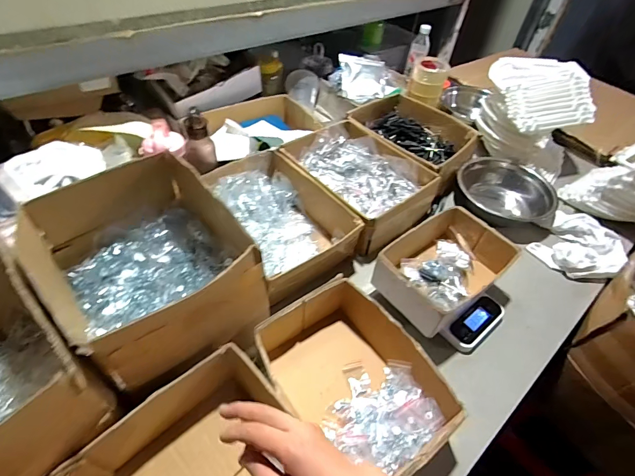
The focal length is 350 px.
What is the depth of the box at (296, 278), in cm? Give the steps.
Endpoints: (253, 154), (320, 276)
Actual span ~ 30.7 cm
Span in pixels = sqrt((320 - 253)**2 + (276 - 154)**2) = 139 px
Distance from the camera = focal length * actual span / span in pixels = 350 * 30.7 / 139 = 77.3 cm
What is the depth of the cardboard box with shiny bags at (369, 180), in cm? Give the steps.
Endpoints: (330, 125), (408, 230)
Actual span ~ 32.9 cm
Span in pixels = sqrt((408 - 330)**2 + (230 - 125)**2) = 131 px
Distance from the camera = focal length * actual span / span in pixels = 350 * 32.9 / 131 = 87.9 cm
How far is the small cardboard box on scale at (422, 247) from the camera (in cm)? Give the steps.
Endpoints: (481, 220), (394, 307)
Actual span ~ 25.2 cm
Span in pixels = sqrt((481 - 394)**2 + (307 - 220)**2) = 123 px
Distance from the camera = focal length * actual span / span in pixels = 350 * 25.2 / 123 = 71.7 cm
